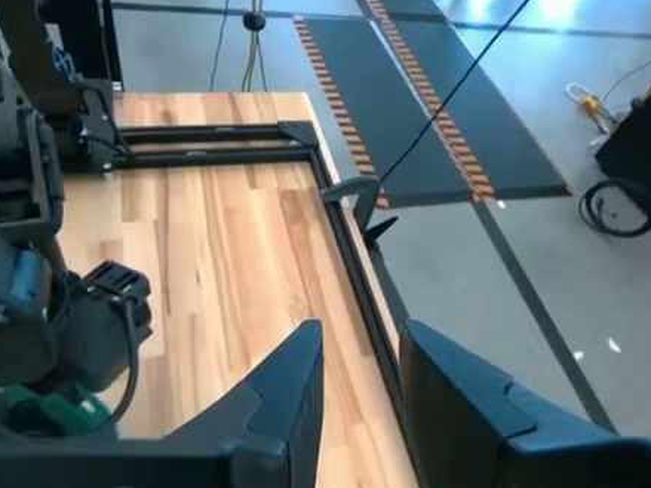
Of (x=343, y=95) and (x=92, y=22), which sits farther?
(x=343, y=95)

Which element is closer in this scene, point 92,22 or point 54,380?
point 54,380

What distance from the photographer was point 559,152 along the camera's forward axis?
248.5cm

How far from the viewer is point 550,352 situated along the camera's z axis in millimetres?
1714

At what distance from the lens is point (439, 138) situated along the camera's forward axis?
2.355 meters

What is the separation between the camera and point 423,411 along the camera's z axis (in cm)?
8.9

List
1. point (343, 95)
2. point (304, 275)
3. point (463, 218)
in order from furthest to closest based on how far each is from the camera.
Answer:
1. point (343, 95)
2. point (463, 218)
3. point (304, 275)

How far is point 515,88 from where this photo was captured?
2.803 m

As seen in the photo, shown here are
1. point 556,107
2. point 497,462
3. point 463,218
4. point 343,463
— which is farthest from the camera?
point 556,107

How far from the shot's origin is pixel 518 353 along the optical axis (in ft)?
5.538

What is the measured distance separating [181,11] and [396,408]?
261.8 cm

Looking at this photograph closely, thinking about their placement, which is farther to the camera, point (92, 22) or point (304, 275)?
point (92, 22)

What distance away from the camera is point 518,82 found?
284.7cm

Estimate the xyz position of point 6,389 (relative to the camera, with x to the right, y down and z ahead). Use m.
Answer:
(-0.222, 0.101, 0.327)

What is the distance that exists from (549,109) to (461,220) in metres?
1.187

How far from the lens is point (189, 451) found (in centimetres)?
3.4

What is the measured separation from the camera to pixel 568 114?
2.732 metres

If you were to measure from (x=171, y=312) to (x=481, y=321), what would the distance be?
4.550 ft

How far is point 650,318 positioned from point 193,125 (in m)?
1.938

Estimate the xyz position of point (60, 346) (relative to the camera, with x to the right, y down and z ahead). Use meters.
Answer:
(-0.180, 0.069, 0.319)

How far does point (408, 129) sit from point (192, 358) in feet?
6.544

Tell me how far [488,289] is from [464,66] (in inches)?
63.17

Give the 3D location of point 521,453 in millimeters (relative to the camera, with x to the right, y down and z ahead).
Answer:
(23, 25, 56)
